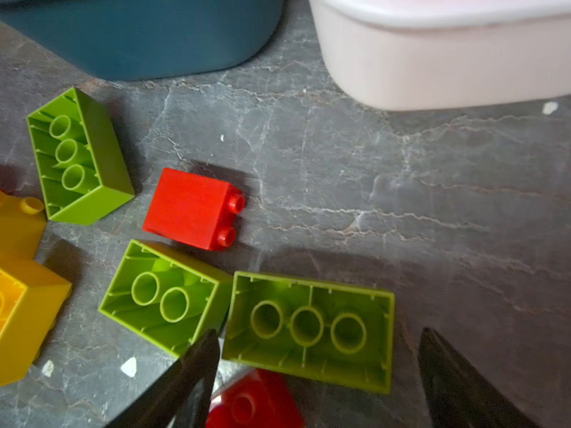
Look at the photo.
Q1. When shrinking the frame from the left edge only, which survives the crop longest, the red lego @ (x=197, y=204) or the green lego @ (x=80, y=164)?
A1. the red lego

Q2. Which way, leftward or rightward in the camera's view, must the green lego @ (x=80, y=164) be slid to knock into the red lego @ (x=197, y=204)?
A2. rightward

